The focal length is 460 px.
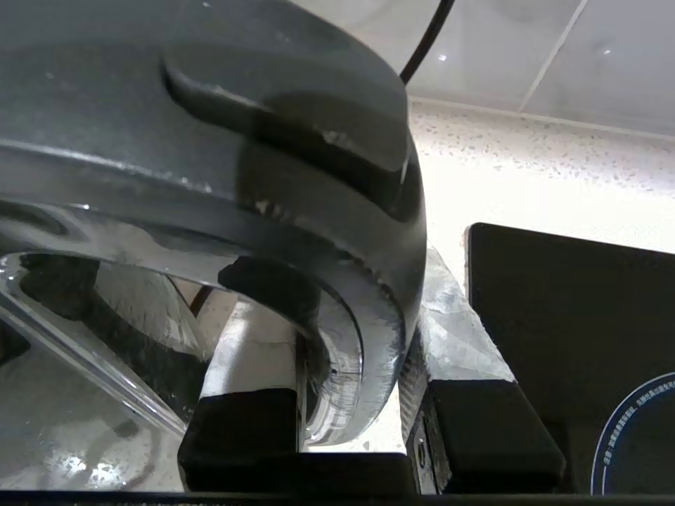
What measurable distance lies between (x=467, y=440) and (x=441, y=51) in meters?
0.272

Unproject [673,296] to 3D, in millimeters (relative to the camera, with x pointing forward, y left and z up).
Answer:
(314, -218, -28)

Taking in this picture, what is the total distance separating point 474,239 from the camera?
0.317 metres

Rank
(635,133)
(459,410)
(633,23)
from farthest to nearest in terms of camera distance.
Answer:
(635,133) → (633,23) → (459,410)

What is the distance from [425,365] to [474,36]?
0.833 feet

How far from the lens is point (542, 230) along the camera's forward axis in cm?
32.9

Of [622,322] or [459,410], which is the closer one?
[459,410]

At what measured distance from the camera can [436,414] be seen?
0.241ft

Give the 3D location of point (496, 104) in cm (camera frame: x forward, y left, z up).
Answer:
(32.0, -10.7, 10.1)

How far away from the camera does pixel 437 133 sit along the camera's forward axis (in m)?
0.340

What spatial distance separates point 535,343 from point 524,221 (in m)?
0.090

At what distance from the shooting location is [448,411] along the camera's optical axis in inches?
2.88

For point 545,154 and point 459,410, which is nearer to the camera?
point 459,410

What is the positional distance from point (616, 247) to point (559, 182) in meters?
0.060

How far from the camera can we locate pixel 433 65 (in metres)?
0.299

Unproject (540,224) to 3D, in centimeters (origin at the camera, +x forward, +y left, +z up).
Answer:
(33.0, -14.1, 2.0)

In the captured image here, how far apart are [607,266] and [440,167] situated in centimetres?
12.9

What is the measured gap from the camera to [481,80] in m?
0.304

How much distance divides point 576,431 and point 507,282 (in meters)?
0.094

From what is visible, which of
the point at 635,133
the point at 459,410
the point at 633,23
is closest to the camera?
the point at 459,410

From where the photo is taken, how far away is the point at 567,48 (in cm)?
27.9

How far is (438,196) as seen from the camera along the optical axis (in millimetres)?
335

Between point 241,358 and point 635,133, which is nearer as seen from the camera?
point 241,358
